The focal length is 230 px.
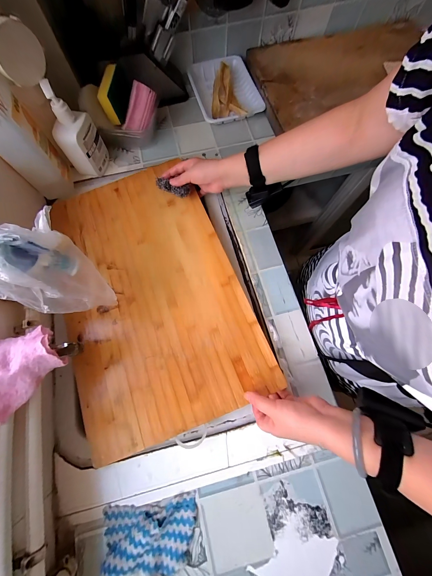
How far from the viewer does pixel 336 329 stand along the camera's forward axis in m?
0.386

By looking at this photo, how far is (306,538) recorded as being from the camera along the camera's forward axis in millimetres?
396

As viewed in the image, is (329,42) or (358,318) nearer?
(358,318)

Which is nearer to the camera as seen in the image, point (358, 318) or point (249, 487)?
point (358, 318)

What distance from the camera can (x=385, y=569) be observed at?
15.39 inches

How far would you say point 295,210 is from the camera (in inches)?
36.49

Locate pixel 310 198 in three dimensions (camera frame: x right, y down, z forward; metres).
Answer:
(0.364, -0.358, 0.901)

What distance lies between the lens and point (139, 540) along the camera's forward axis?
0.371 metres

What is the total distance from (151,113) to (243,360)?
62.1cm

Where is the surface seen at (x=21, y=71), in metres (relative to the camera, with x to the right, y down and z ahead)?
(-0.333, -0.373, 0.357)

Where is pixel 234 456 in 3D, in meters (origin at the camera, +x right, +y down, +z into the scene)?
(0.029, 0.278, 0.416)

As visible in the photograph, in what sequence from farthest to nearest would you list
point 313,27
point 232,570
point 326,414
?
point 313,27 → point 232,570 → point 326,414

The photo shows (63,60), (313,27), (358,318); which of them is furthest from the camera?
(313,27)

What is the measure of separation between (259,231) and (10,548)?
62.7 centimetres

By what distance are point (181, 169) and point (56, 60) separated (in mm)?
370

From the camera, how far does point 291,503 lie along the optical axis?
40.7cm

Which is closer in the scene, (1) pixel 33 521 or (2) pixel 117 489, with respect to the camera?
(1) pixel 33 521

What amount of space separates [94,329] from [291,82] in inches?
31.85

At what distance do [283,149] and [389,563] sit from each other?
66.0 cm

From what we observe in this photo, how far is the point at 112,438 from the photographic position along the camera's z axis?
1.332 feet

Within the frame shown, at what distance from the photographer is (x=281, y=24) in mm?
624

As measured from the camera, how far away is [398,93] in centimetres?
24.0

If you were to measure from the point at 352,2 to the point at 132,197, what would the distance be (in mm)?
847
